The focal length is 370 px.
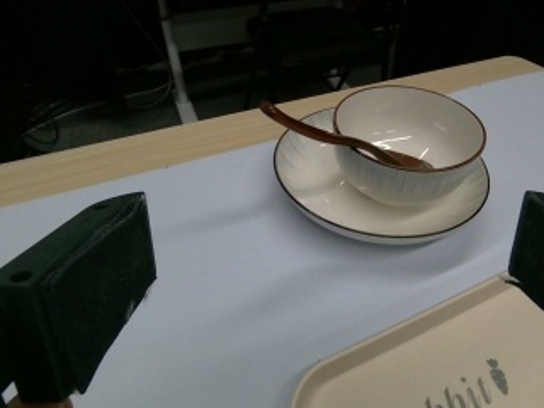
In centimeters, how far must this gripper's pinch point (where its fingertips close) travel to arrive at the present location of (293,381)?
13.9

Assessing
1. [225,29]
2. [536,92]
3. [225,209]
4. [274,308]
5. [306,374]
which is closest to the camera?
[306,374]

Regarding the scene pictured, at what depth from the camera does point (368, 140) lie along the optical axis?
31.7cm

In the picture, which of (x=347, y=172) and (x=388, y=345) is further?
(x=347, y=172)

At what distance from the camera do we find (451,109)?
0.294 m

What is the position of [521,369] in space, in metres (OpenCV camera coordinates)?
(0.148, 0.099, 0.206)

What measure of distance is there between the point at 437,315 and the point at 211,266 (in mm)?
160

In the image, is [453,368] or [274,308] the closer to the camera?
[453,368]

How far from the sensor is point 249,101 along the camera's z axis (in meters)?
1.627

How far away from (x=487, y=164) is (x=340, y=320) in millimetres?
234

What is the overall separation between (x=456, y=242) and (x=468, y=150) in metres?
0.073

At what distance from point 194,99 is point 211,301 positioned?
1.680 meters

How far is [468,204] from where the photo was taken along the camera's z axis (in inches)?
10.91

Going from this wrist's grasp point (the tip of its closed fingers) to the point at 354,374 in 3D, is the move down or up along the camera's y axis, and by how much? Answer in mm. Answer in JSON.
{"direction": "down", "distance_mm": 92}

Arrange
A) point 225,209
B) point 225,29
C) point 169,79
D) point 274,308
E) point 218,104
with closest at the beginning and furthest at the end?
point 274,308, point 225,209, point 225,29, point 218,104, point 169,79

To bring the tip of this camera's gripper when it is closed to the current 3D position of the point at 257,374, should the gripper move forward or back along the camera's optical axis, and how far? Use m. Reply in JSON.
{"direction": "forward", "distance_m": 0.105}

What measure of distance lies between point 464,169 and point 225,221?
186 millimetres

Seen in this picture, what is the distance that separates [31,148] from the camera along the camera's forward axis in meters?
1.527

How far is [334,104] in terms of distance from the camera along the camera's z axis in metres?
0.488

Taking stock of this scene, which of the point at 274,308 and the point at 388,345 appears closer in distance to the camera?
the point at 388,345

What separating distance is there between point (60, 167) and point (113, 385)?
0.267 meters

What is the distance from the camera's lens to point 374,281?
0.850 feet

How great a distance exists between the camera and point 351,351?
0.210m

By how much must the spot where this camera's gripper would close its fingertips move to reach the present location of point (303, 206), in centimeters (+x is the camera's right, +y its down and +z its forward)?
(0.3, -0.6, 16.0)

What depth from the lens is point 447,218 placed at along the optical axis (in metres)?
0.278

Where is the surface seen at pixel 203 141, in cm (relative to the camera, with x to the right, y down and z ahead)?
(-7.8, -7.1, 43.2)

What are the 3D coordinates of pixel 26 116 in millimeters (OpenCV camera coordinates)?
(-1024, -367, 1637)
